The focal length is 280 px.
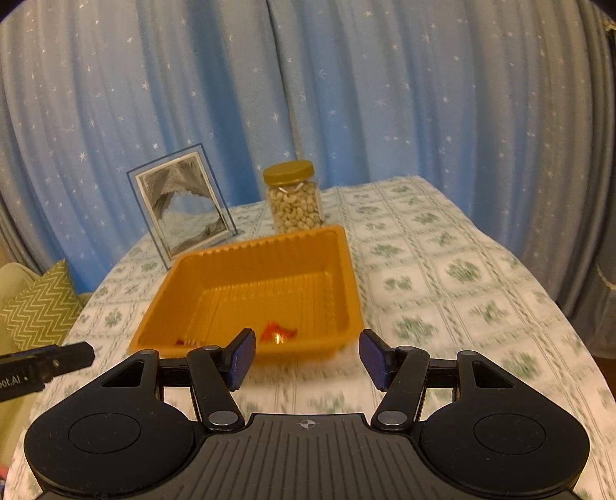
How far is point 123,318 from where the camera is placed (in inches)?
17.29

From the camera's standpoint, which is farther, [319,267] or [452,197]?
[452,197]

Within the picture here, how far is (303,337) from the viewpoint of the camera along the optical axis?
13.44 inches

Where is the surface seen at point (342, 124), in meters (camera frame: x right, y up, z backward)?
(0.100, 0.399, -0.740)

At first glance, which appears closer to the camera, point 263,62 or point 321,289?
point 321,289

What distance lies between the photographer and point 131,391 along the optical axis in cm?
5.9

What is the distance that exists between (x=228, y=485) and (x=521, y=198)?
1170 mm

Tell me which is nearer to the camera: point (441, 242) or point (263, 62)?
point (441, 242)

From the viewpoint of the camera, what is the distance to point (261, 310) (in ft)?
1.299

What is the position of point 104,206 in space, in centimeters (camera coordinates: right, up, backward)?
(-70.7, 20.7, -80.6)

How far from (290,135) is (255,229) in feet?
0.936

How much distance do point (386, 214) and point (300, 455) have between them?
0.562 m

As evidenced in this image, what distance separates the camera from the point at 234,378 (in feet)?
0.299

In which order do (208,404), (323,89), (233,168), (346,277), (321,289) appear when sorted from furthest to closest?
1. (233,168)
2. (323,89)
3. (321,289)
4. (346,277)
5. (208,404)

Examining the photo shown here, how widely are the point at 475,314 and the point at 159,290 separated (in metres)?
0.425

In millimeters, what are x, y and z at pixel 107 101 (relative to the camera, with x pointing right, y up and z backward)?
(-616, 507, -617)

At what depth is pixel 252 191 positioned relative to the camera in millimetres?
807

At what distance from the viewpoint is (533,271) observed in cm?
101.3

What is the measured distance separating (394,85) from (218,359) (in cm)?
77.1

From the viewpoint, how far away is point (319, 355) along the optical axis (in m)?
0.296

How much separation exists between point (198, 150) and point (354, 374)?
0.519 m

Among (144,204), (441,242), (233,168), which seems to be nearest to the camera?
(441,242)

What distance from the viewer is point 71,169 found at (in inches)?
27.76
